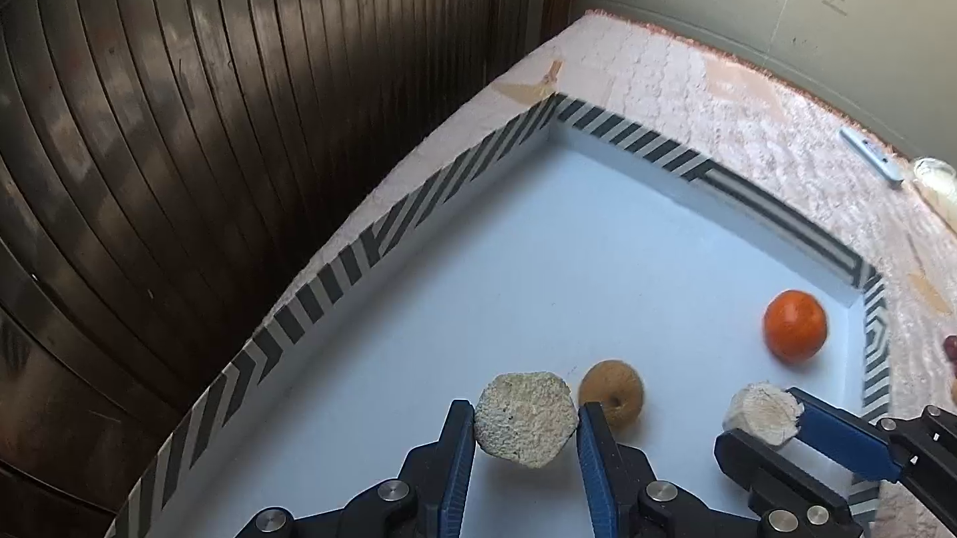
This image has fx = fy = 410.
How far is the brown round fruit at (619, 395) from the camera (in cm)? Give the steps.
True size ≈ 2.4 cm
Edges: (587, 372), (641, 411)
Apparent size = √((641 − 587)² + (411 − 372)²) = 67 px
Depth = focal length × true size ÷ apparent size = 410 × 2.4 ÷ 67 = 14.7 cm
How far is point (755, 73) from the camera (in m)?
0.417
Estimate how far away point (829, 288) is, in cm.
19.9
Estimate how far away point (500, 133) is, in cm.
18.7
